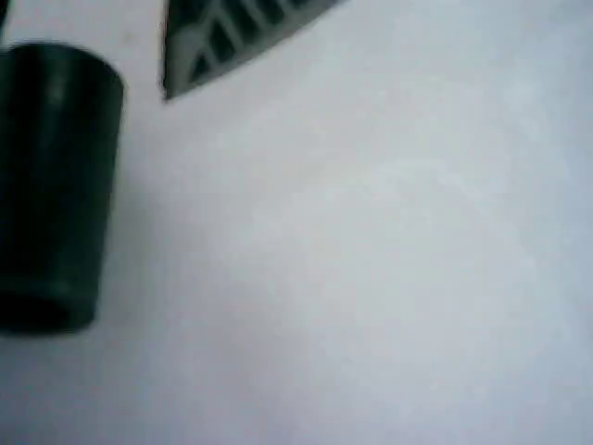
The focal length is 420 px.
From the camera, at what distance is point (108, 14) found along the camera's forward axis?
14.0 cm

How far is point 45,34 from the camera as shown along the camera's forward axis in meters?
0.143

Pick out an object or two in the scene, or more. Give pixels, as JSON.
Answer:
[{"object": "sleeve", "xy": [56, 186]}]

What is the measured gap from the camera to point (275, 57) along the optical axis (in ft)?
0.472

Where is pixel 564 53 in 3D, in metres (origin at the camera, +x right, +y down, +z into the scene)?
(0.092, -0.055, 0.141)

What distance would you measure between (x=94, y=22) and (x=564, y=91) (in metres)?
0.161

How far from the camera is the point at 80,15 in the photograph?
0.460 ft

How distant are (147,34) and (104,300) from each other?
0.352 ft

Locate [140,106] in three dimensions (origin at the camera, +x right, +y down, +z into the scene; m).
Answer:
(-0.054, -0.039, 0.151)

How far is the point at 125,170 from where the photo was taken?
0.160 meters

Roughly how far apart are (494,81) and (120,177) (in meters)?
0.139

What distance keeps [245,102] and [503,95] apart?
0.090 meters

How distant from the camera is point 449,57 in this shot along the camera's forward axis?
14.5 cm

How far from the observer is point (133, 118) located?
152 millimetres

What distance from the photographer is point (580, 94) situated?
0.146 metres
